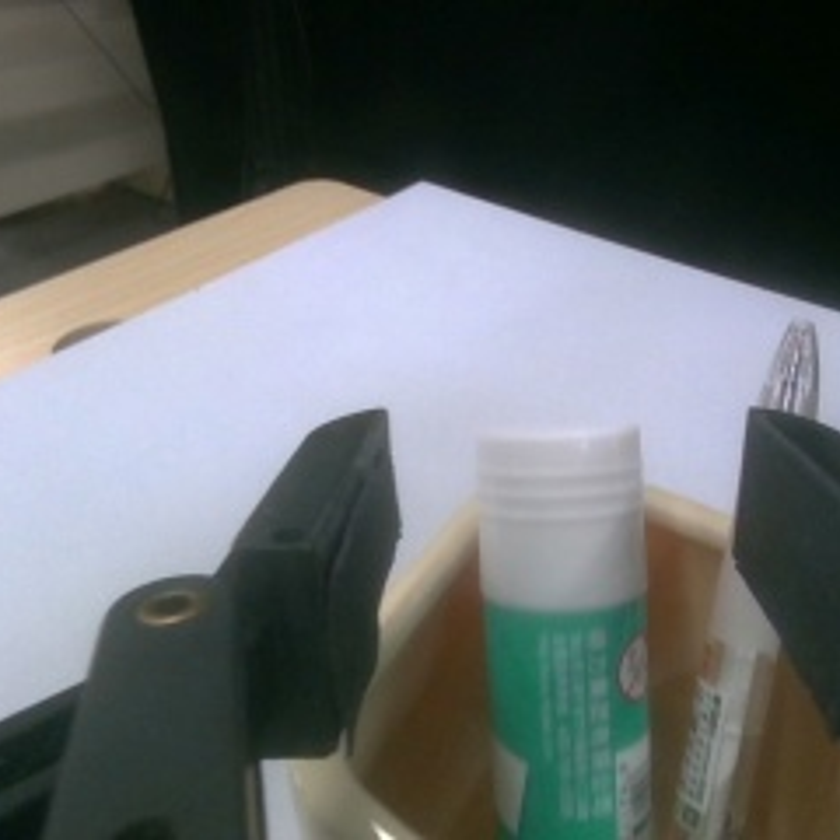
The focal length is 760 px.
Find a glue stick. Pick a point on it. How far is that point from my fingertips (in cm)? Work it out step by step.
Where the fingertips would meet: pixel (563, 463), depth: about 11.2 cm
Glue stick: pixel (561, 568), depth: about 10.8 cm
Ahead = object depth - fingertip depth = 10.8 - 11.2 = -0.4 cm
Right of the fingertips: about -0.1 cm
Down from the fingertips: about 1.5 cm
Straight-line distance = sqrt(ahead^2 + right^2 + down^2) = sqrt((-0.4)^2 + (-0.1)^2 + 1.5^2) = 1.6 cm
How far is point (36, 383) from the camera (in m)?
0.327
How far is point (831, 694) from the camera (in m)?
0.075
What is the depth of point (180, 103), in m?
1.359
